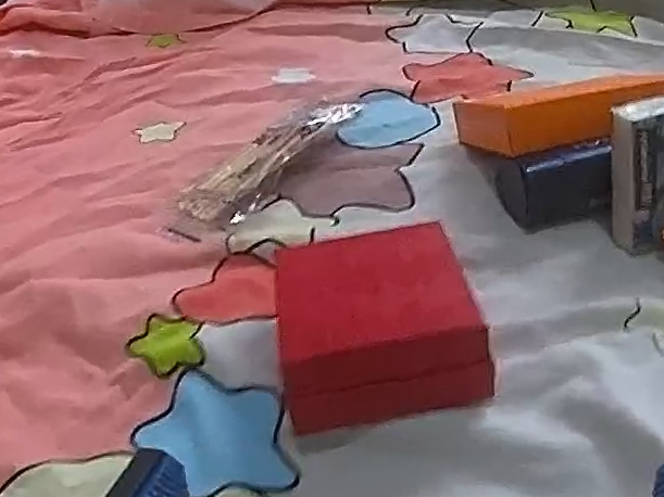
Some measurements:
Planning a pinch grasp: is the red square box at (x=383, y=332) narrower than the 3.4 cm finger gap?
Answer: no
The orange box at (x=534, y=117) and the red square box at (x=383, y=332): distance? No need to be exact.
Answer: approx 13 cm
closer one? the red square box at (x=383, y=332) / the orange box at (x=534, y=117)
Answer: The red square box.
